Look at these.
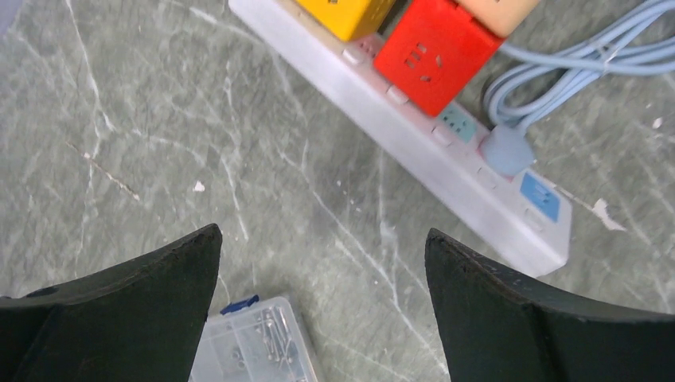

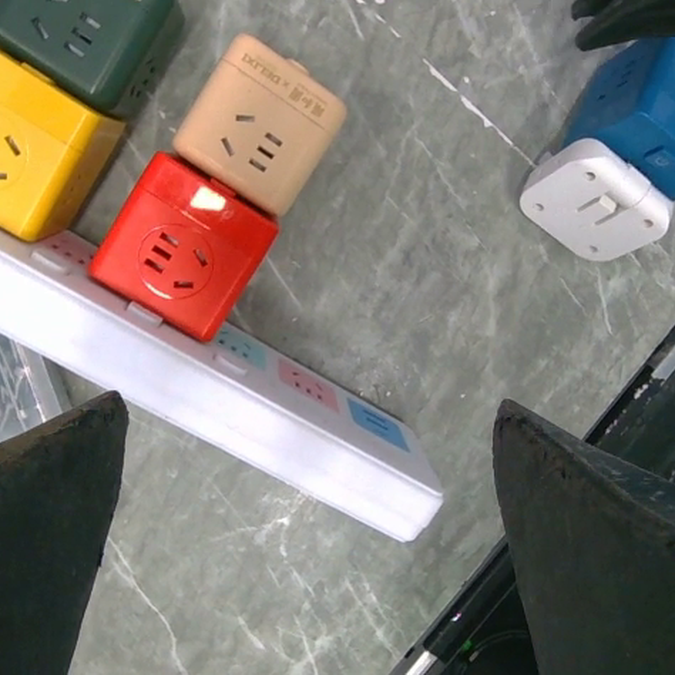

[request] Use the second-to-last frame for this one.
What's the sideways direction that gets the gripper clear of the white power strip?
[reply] left
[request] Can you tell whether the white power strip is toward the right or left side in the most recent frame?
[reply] left
